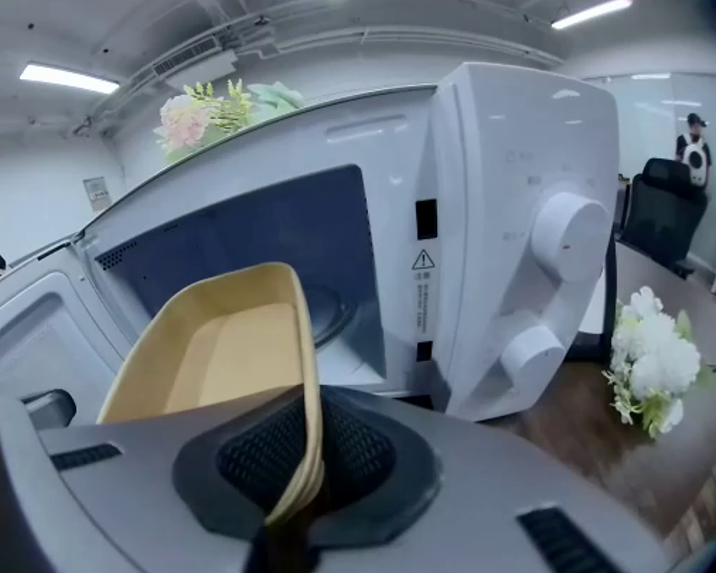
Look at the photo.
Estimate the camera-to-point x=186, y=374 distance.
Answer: It's 0.123 m away.
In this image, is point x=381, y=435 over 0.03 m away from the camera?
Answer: yes
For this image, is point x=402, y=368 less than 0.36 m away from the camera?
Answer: yes
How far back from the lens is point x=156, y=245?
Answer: Somewhere near 0.219 m.
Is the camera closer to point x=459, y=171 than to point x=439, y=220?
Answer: yes
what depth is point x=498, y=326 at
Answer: Roughly 0.115 m from the viewpoint.
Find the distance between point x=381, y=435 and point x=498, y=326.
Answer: I'd say 0.091 m.
